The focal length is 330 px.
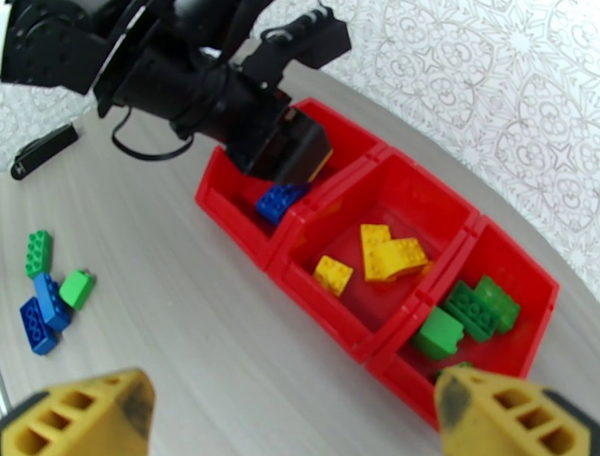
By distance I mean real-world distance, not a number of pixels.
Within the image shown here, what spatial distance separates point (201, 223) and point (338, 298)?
17.4cm

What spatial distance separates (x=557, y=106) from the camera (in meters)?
0.280

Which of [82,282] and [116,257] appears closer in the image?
[82,282]

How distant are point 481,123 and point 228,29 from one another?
0.394 meters

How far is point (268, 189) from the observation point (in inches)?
14.32

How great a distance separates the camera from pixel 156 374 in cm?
26.3

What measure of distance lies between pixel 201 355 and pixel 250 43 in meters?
0.655

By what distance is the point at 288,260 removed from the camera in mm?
282

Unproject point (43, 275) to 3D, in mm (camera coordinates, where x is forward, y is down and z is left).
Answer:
(275, 53, 295)

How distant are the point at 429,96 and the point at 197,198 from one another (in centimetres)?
37.6

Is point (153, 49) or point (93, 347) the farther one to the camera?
point (93, 347)

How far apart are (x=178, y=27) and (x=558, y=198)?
484 mm

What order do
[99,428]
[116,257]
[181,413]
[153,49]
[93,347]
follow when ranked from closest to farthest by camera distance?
1. [99,428]
2. [153,49]
3. [181,413]
4. [93,347]
5. [116,257]

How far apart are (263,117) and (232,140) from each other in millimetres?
30

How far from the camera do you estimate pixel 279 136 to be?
0.234m

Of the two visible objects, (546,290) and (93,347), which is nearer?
(546,290)

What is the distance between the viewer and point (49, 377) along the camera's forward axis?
0.239 metres

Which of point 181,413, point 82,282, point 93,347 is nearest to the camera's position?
point 181,413

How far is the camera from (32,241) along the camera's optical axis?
314 mm

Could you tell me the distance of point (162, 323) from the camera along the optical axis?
0.293m

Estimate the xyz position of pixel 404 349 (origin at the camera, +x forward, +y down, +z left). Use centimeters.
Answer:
(28.2, 11.5, -9.9)

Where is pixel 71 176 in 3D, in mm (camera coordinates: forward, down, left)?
(403, -82, 356)

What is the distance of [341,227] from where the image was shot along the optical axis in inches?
13.41
